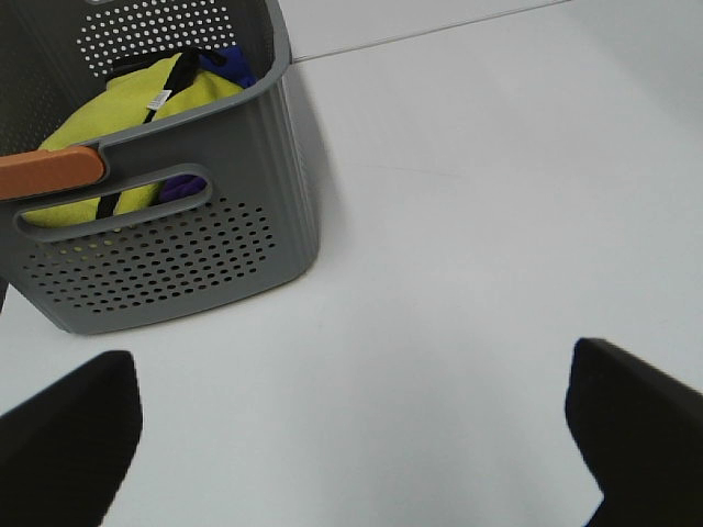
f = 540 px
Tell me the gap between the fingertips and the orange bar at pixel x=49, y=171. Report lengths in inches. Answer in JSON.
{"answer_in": 8.9}
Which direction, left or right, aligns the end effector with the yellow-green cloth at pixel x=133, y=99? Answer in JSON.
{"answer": "left"}
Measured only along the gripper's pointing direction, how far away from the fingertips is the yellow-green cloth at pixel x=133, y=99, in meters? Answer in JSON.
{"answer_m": 0.360}
